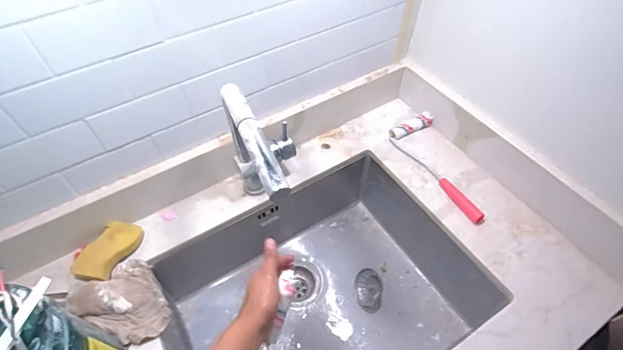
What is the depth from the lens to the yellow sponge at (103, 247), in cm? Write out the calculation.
Edge pixels: (80, 279), (135, 224)
True size across the line of sight ≈ 14.6 cm
Size in pixels = sqrt((135 - 80)^2 + (279 - 224)^2) = 78 px
Focal length ≈ 360 px
Depth = focal length * true size / size in pixels = 360 * 14.6 / 78 = 67.4 cm
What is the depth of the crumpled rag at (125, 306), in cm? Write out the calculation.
Edge pixels: (71, 313), (156, 278)
True size across the line of sight ≈ 16.0 cm
Size in pixels = sqrt((156 - 71)^2 + (313 - 278)^2) = 92 px
Depth = focal length * true size / size in pixels = 360 * 16.0 / 92 = 62.6 cm
